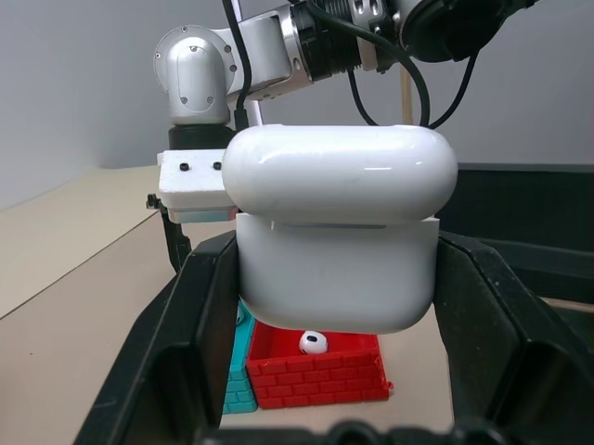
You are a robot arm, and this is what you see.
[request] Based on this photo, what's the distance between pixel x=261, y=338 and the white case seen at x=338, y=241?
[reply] approximately 0.155 meters
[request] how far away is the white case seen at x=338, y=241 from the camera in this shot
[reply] approximately 0.087 meters
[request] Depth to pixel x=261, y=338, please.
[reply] approximately 0.223 meters
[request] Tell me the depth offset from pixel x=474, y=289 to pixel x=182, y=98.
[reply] approximately 0.177 meters
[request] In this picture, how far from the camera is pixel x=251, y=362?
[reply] approximately 0.194 meters
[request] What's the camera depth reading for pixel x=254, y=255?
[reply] approximately 0.090 meters
